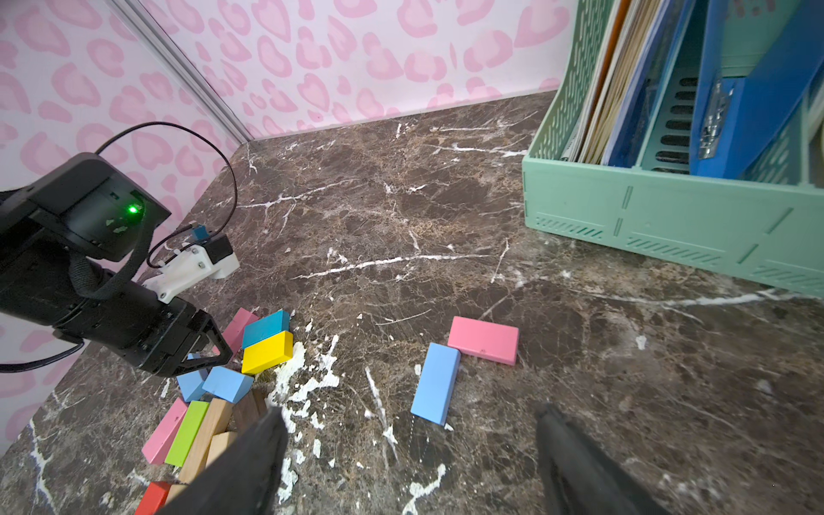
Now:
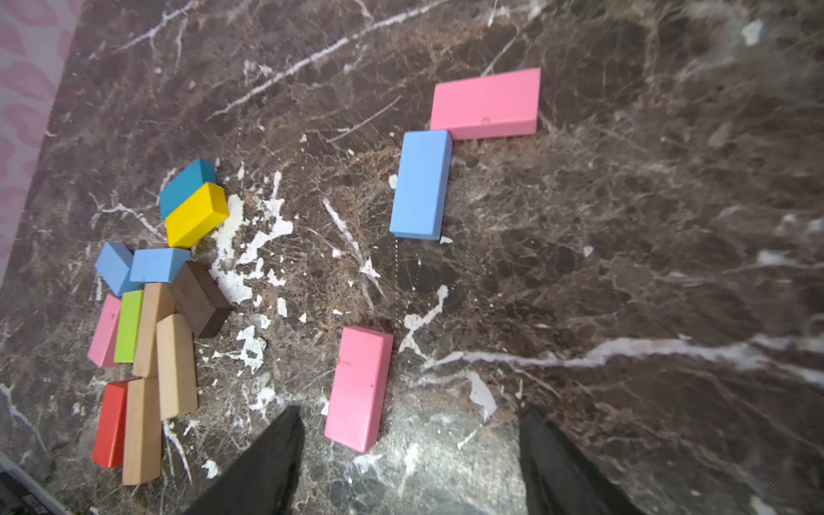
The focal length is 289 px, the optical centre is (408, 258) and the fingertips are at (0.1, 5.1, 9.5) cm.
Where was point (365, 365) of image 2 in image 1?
out of view
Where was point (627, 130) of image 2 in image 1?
[571, 382]
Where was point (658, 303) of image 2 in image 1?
out of view
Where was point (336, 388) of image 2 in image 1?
out of view
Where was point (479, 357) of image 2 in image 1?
out of view
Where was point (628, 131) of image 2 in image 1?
[571, 383]
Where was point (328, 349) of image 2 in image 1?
[347, 497]
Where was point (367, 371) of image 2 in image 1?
out of view
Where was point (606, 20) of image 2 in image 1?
[561, 305]
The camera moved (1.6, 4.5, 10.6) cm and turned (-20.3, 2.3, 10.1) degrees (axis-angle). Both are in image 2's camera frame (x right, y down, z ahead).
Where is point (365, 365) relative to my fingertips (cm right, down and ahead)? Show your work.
In image 1: out of view, so can't triangulate
Depth ≈ 16.9 cm
Right of the camera ≈ -2.5 cm
Down from the camera ≈ 5.8 cm
Offset = (right, down, depth) - fingertips = (-2.5, 5.8, 16.9) - (0.1, 5.1, 9.5) = (-2.6, 0.7, 7.4) cm
Is that point where the fingertips would close? no
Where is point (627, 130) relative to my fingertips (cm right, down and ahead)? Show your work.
In image 1: (571, 382)
Lens distortion: small, but non-square pixels can throw off triangulation
Depth ≈ 15.0 cm
Right of the camera ≈ 11.4 cm
Down from the camera ≈ -6.2 cm
Offset = (right, down, depth) - fingertips = (11.4, -6.2, 15.0) - (0.1, 5.1, 9.5) = (11.3, -11.3, 5.5) cm
Is that point where the fingertips would close? no
